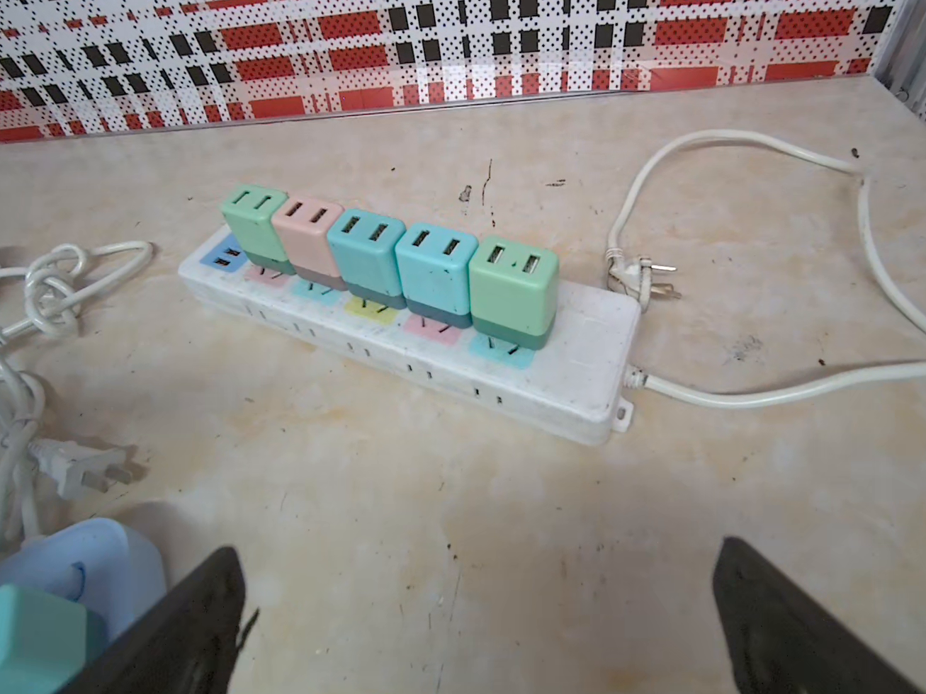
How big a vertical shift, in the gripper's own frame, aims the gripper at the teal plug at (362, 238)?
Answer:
up by 0.5 cm
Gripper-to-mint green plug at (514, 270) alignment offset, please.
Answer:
right by 1.9 cm and up by 0.2 cm
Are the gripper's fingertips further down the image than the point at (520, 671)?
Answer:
no
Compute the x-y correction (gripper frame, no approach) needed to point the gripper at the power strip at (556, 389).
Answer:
right by 4.1 cm and down by 5.0 cm
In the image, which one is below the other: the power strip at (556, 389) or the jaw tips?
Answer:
the jaw tips
